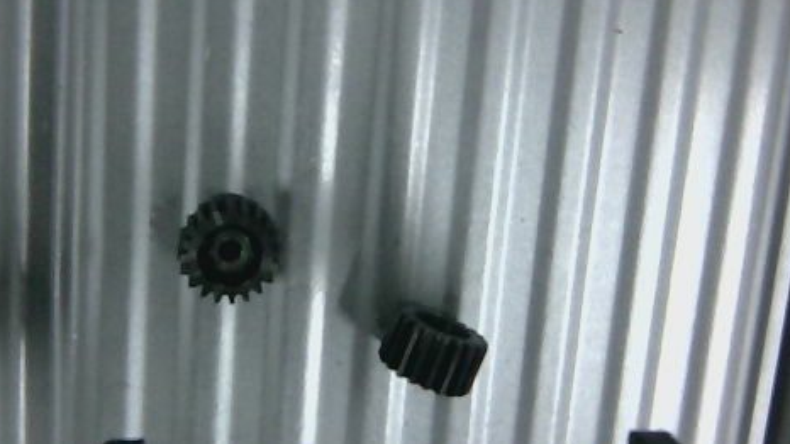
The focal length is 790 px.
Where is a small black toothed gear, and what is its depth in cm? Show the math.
Location: (228, 244)
Edges: (228, 194), (228, 299)
Size in the image = 299 − 194 = 105 px
Actual size ≈ 2.2 cm
Distance = focal length × actual size / size in the image = 790 × 2.2 / 105 = 16.6 cm
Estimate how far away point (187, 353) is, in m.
0.180
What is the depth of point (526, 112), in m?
0.177
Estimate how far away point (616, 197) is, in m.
0.182
